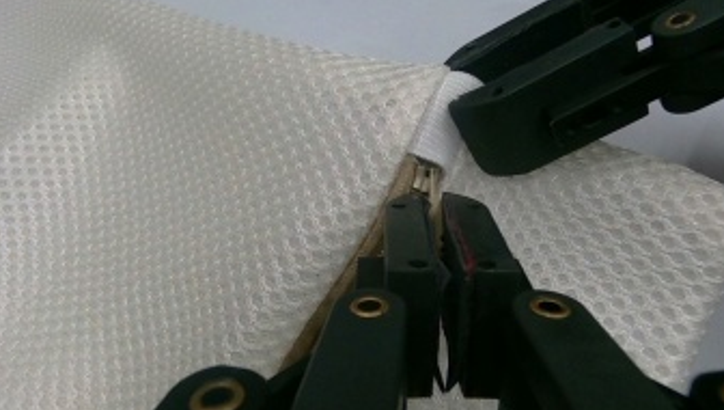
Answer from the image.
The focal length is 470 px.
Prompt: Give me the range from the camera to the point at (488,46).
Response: Roughly 5.0 in.

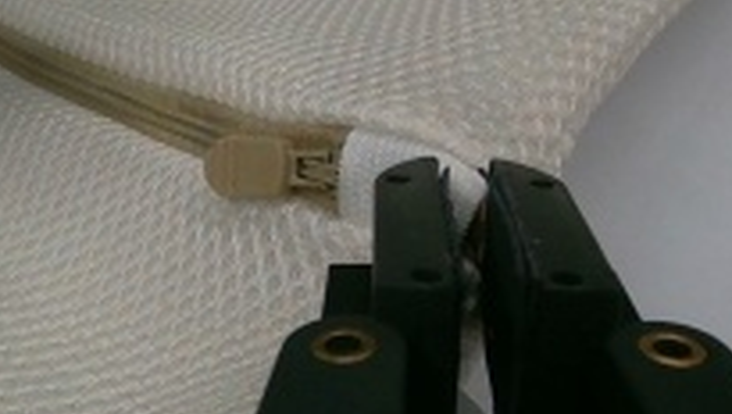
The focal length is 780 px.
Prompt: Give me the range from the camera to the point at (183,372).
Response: Roughly 4.4 in.

